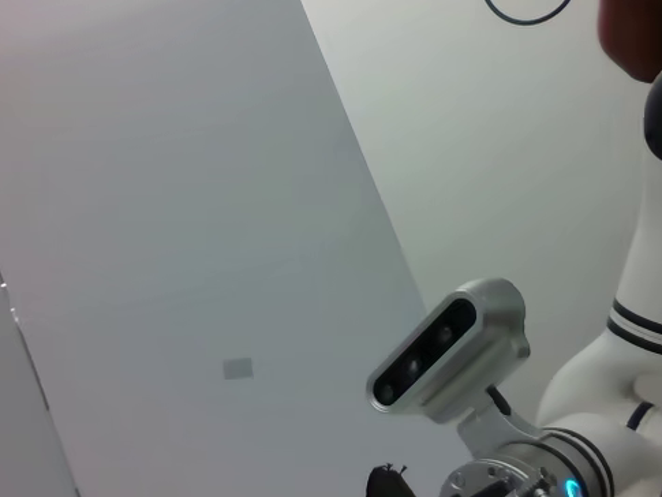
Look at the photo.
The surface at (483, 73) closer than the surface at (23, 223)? no
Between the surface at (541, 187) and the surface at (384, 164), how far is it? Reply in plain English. The distance from the surface at (384, 164) to the surface at (541, 187) is 0.26 meters.
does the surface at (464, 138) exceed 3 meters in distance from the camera no
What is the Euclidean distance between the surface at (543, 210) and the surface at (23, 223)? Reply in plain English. Between the surface at (543, 210) and the surface at (23, 223), the distance is 0.85 meters.
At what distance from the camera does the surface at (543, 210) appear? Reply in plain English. In this image, the depth of the surface at (543, 210) is roughly 1.38 meters.
